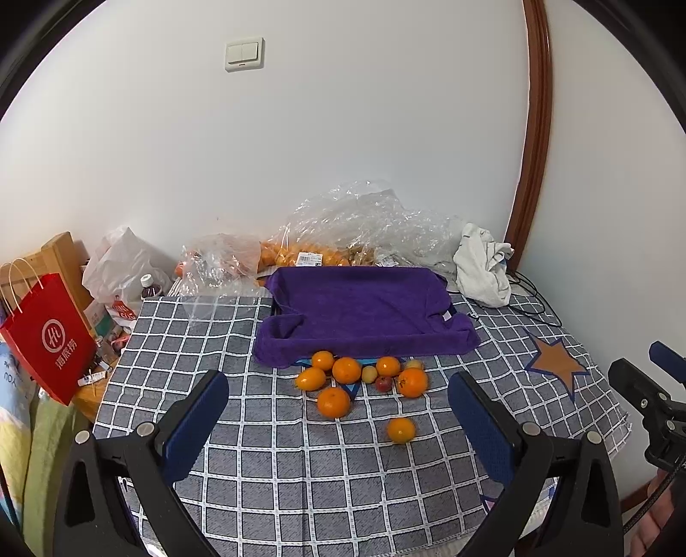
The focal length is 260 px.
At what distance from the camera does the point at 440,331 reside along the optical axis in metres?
0.45

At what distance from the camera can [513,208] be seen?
67.8 cm

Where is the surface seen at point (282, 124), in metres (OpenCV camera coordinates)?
(-0.131, -0.401, 0.504)

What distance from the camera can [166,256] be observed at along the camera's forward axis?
0.64 metres

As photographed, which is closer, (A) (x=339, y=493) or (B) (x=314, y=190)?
(A) (x=339, y=493)

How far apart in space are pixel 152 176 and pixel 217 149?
20.1 cm

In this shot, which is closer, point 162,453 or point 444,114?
point 162,453

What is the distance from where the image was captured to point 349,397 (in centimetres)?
32.4

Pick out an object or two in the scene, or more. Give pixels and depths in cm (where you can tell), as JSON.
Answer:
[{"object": "white rag", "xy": [482, 266], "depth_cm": 51.6}, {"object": "table", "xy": [275, 480], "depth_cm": 23.9}, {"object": "purple towel", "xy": [360, 309], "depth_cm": 49.4}, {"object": "single orange", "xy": [401, 429], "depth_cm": 28.1}, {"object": "red paper bag", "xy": [47, 339]}]

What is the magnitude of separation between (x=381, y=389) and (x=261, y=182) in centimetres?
53.0

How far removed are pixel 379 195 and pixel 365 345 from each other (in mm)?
410

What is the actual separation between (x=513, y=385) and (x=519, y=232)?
573 millimetres

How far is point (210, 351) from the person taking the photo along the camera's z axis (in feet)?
1.26

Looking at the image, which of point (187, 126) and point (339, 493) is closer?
point (339, 493)

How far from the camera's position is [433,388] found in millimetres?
357

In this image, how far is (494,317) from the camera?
49.7 centimetres

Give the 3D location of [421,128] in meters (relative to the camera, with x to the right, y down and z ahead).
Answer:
(0.207, -0.423, 0.539)

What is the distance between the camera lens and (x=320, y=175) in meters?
0.59
